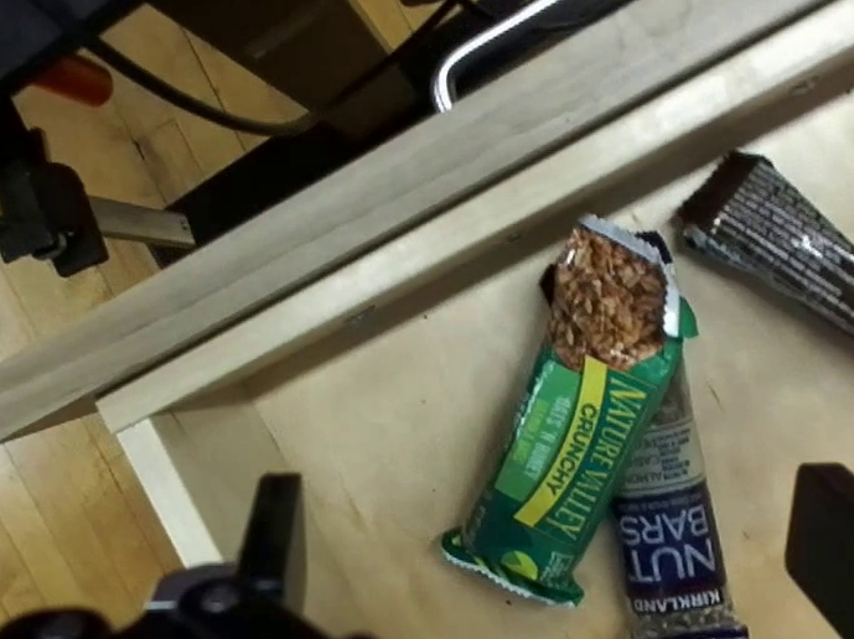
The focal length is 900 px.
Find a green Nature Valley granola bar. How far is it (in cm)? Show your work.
Pixel: (620, 327)
Edges: (505, 588), (651, 232)
Apparent span = √((651 - 505)² + (588 - 232)²) = 385 px
Real span ≈ 13.7 cm
Depth = focal length × real span / apparent span = 900 × 13.7 / 385 = 32.0 cm
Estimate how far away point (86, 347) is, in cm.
25.8
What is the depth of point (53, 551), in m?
1.183
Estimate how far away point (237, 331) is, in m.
0.266
